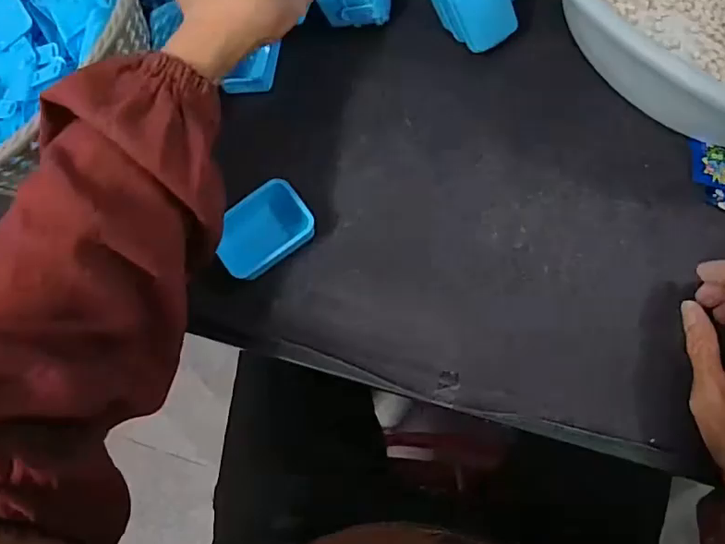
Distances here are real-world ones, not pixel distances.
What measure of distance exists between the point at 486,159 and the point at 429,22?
0.379 ft

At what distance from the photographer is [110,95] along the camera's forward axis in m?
0.227

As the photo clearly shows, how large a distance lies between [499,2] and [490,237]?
0.505 ft

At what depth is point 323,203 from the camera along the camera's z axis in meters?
0.351

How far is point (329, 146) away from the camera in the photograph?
362 millimetres

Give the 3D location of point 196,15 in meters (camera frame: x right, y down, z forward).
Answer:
(-0.084, -0.141, 0.274)

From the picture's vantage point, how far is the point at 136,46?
328 mm

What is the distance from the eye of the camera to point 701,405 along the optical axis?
0.827 feet

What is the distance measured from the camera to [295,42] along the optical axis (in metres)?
0.388

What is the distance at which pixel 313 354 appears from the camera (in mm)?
324

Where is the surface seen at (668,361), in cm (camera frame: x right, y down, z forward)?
(17.7, 4.4, 28.9)

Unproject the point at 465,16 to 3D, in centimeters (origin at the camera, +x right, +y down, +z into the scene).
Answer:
(6.7, -16.2, 32.8)

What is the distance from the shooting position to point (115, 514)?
215 millimetres

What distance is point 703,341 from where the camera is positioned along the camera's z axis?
0.852 ft
